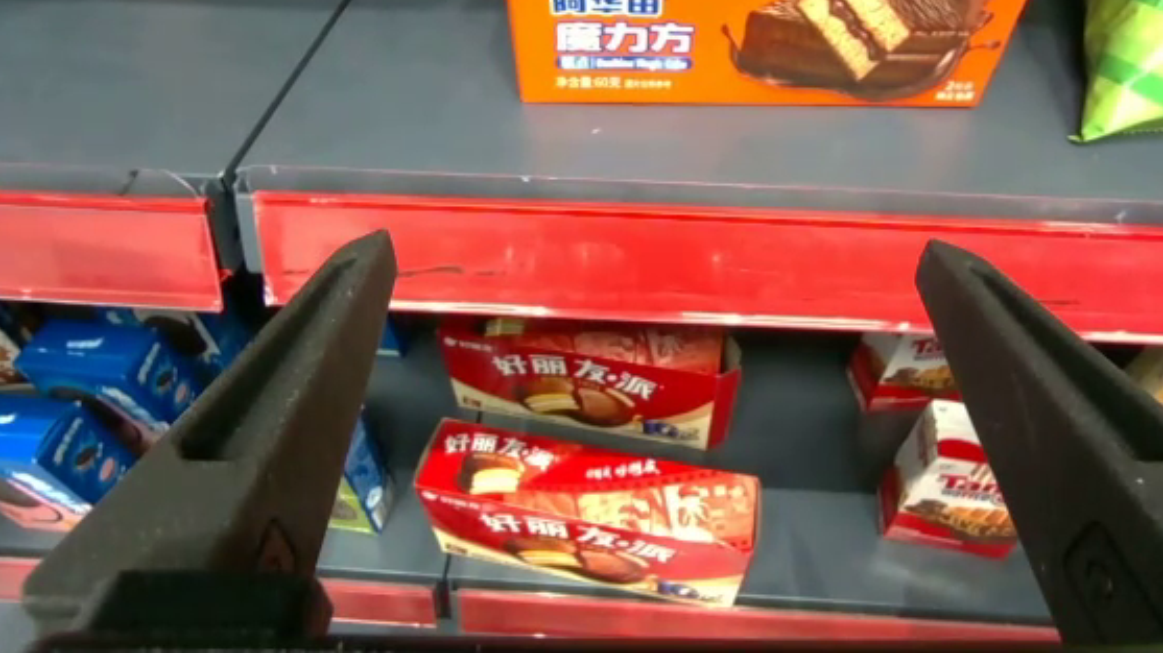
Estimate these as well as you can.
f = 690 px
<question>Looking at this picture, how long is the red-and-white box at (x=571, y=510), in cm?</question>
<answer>In the real world, the longest dimension of the red-and-white box at (x=571, y=510) is about 24.3 centimetres.</answer>
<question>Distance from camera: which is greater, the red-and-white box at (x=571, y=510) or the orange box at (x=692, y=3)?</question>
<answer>Depth comparison of the red-and-white box at (x=571, y=510) and the orange box at (x=692, y=3): the farther is the red-and-white box.</answer>
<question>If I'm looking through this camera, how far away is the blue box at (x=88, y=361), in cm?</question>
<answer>The camera sees the blue box at (x=88, y=361) at a depth of 52.7 centimetres.</answer>
